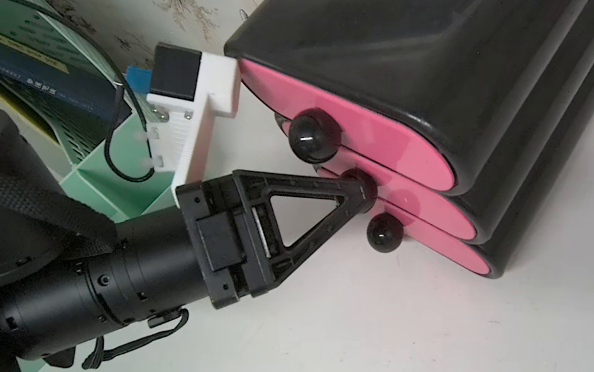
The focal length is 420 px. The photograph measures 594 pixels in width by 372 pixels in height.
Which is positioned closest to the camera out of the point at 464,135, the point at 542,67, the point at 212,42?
the point at 464,135

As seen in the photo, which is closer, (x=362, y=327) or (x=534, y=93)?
(x=534, y=93)

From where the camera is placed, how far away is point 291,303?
39.1 cm

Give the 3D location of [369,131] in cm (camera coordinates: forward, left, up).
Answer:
(22.4, -4.0, 2.7)

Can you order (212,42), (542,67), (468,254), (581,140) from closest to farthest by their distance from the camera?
(542,67), (468,254), (581,140), (212,42)

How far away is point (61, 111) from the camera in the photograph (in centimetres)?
65.3

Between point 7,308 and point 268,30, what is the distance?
7.51 inches

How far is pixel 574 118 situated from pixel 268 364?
0.314 m

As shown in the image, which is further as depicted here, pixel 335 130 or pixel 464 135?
pixel 335 130

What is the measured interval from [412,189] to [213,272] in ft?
0.397

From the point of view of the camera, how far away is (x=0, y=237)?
9.12 inches

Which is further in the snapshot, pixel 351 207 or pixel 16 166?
pixel 351 207

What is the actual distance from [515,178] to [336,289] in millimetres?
190

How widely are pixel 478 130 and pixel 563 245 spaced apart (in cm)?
16.5

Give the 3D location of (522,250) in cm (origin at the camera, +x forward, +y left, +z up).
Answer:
(30.0, -17.7, -4.7)

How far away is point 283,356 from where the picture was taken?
36.8cm

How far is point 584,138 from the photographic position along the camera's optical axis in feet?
1.041

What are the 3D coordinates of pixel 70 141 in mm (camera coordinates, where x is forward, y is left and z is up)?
(581, 251, 45)

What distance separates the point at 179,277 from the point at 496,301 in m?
0.218

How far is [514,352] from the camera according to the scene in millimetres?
269

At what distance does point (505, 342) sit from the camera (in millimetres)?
275

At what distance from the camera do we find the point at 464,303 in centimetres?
30.6

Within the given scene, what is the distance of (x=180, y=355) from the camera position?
427mm
